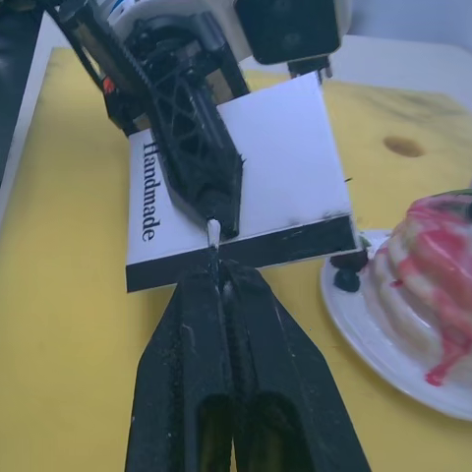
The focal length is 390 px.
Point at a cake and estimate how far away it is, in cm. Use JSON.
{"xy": [432, 277], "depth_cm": 17.5}
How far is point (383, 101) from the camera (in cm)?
44.9
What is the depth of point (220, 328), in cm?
6.9
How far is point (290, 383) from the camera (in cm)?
6.0
